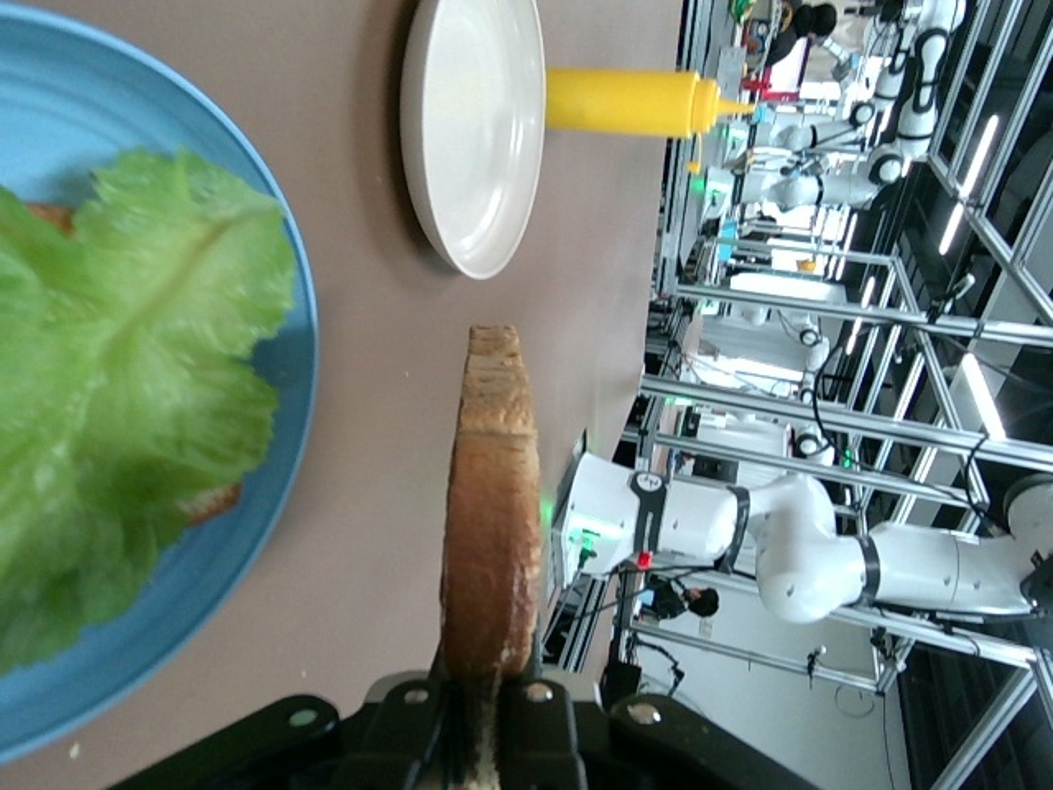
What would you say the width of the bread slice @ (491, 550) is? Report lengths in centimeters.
Best guess: 1.6 centimeters.
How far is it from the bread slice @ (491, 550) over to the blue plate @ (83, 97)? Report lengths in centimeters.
It's about 17.7 centimeters.
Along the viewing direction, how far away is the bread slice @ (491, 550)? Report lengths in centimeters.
About 10.6 centimeters.
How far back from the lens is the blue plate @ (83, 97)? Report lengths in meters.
Roughly 0.177 meters.
